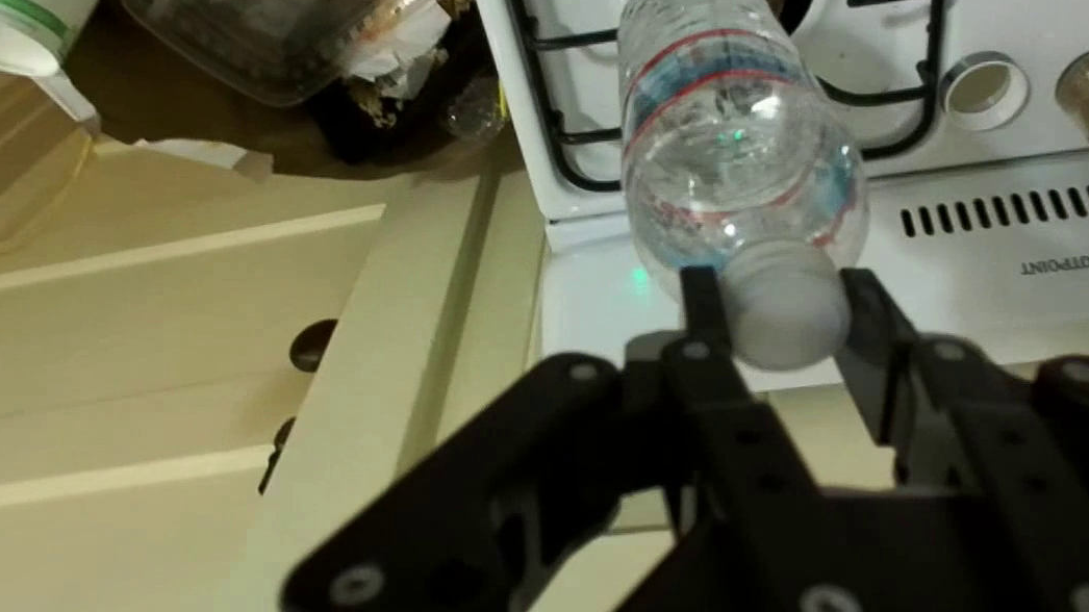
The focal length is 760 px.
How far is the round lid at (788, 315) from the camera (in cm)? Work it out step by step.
Actual span ≈ 2.7 cm
Opposite edges: (774, 241), (799, 368)
Span in the image = √((799 - 774)² + (368 - 241)²) = 129 px
Depth = focal length × actual span / span in the image = 760 × 2.7 / 129 = 15.9 cm
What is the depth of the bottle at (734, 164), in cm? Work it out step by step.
Actual span ≈ 6.0 cm
Opposite edges: (623, 174), (859, 155)
Span in the image = √((859 - 623)² + (174 - 155)²) = 237 px
Depth = focal length × actual span / span in the image = 760 × 6.0 / 237 = 19.2 cm
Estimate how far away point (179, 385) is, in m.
0.802
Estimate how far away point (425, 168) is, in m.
0.642
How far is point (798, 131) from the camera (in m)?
0.188
